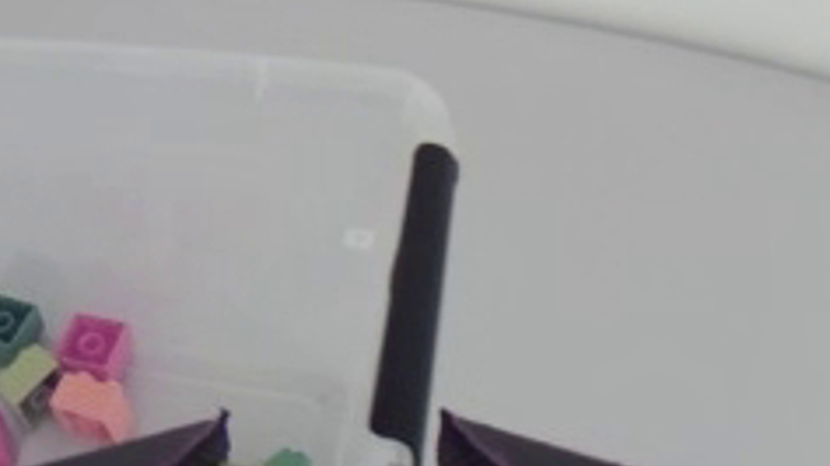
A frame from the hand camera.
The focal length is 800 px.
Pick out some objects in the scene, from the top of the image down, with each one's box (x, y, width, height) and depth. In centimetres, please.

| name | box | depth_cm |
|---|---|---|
| pink toy block | [56, 312, 77, 70] | 39.5 |
| pink toy block | [49, 371, 84, 74] | 35.6 |

